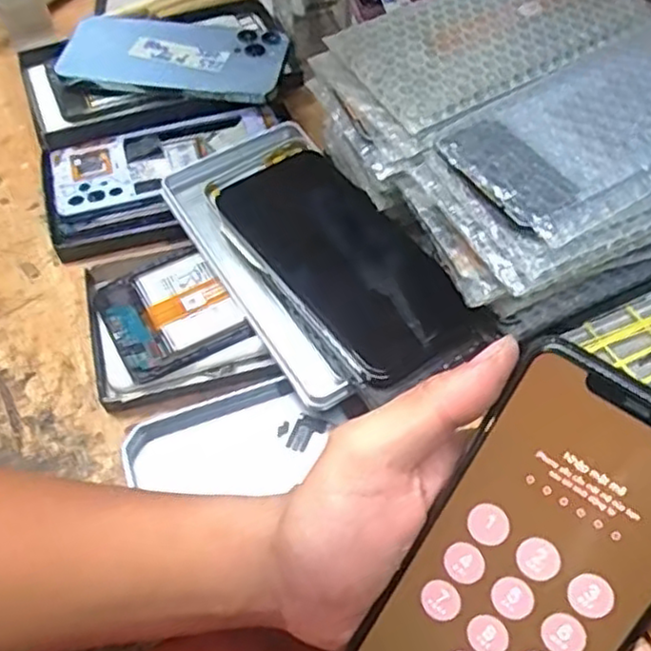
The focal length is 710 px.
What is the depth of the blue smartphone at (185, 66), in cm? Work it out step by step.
Edge pixels: (65, 45), (284, 67)
Physical span across the view ≈ 16.3 cm
Span in the image = sqrt((284 - 65)^2 + (67 - 45)^2) = 220 px
Distance = focal length * physical span / span in the image = 710 * 16.3 / 220 = 52.6 cm
